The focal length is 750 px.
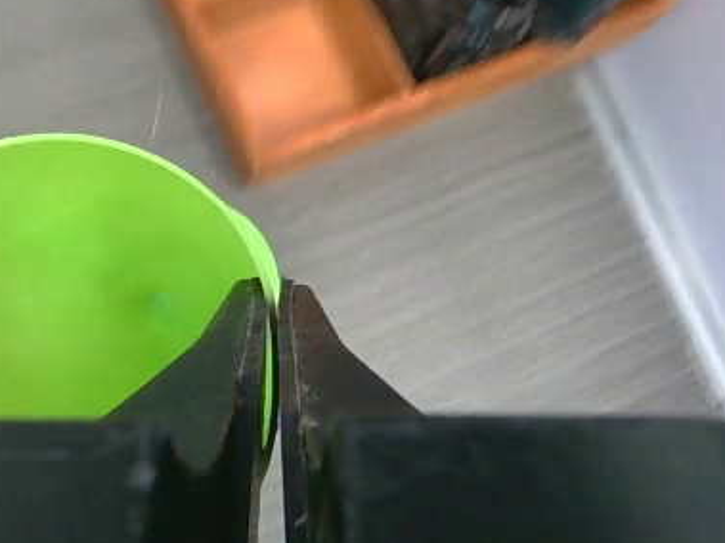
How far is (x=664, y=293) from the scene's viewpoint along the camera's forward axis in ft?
1.473

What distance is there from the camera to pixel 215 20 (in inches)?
15.12

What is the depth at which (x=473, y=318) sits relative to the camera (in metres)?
0.417

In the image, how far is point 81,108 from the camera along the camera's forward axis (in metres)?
0.380

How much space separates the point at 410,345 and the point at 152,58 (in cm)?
20.8

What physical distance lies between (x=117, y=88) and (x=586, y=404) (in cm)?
30.4

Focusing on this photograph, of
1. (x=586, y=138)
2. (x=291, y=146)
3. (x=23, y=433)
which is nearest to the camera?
(x=23, y=433)

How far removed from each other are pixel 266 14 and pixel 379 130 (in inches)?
3.62

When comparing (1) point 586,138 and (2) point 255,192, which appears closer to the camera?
(2) point 255,192

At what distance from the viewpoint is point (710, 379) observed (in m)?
0.450

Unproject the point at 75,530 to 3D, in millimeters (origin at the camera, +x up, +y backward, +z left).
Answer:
(-12, -35, 14)

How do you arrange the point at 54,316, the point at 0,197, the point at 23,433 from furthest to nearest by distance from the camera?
the point at 54,316
the point at 0,197
the point at 23,433

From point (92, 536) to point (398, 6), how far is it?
1.179 feet

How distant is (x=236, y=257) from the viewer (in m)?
0.154

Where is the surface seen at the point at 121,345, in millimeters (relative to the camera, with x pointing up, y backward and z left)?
(-19, -195, 64)

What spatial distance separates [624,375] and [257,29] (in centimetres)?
27.9

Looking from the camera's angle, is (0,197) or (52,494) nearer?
(52,494)

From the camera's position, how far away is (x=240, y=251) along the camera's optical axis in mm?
151

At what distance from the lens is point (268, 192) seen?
399 mm

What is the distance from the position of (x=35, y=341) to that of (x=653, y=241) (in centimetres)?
37.2

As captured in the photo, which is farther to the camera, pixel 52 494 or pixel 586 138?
pixel 586 138

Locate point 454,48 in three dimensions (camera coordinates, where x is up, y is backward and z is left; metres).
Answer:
(0.108, -0.364, -0.044)

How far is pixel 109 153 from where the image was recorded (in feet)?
0.485
